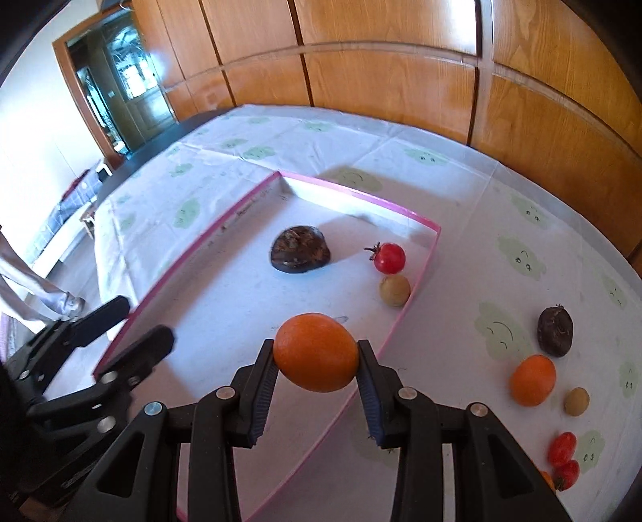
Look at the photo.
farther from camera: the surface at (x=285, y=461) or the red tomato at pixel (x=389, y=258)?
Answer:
red tomato at pixel (x=389, y=258)
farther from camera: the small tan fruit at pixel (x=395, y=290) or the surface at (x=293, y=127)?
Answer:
surface at (x=293, y=127)
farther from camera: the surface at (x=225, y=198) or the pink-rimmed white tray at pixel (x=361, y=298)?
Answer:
surface at (x=225, y=198)
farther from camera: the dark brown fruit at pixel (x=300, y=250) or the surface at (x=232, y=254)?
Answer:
surface at (x=232, y=254)
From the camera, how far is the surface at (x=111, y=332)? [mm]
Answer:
208
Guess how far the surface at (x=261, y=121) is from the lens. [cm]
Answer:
45.9
